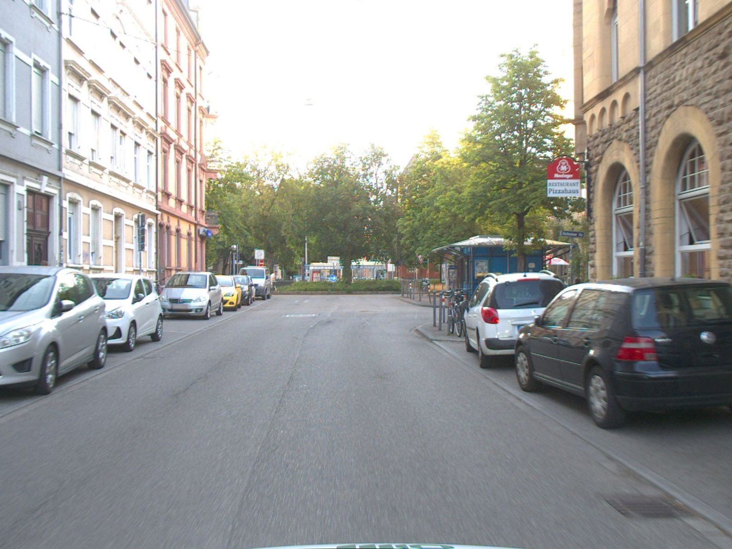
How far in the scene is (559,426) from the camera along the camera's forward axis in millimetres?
7797

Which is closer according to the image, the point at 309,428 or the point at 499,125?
the point at 309,428

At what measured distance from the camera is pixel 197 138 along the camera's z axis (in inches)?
1869

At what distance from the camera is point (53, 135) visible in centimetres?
2275

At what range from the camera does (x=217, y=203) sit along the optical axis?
177 ft

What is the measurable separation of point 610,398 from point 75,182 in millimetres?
21135

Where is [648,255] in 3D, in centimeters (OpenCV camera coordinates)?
(569, -37, 1498)

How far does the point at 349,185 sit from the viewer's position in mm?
60393

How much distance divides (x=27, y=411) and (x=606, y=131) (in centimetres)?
1362

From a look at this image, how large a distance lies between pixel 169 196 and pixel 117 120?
976 cm

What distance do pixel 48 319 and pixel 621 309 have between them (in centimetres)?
708

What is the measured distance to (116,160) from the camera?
1180 inches

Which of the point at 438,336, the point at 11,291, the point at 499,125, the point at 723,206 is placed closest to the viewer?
the point at 11,291

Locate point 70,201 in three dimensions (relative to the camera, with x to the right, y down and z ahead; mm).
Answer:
(-9787, -2310, 24338)

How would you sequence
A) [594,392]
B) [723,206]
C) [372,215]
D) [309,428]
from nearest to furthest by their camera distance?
1. [309,428]
2. [594,392]
3. [723,206]
4. [372,215]

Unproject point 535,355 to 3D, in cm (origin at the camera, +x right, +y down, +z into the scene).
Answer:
(218, 99, 956)

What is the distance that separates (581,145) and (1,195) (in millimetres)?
15517

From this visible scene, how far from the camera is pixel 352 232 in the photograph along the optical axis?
6335 cm

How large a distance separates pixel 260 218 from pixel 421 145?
15.5 meters

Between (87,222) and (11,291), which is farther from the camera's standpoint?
(87,222)

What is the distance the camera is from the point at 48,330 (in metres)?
9.47

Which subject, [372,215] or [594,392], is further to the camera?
[372,215]

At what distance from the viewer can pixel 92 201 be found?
1047 inches
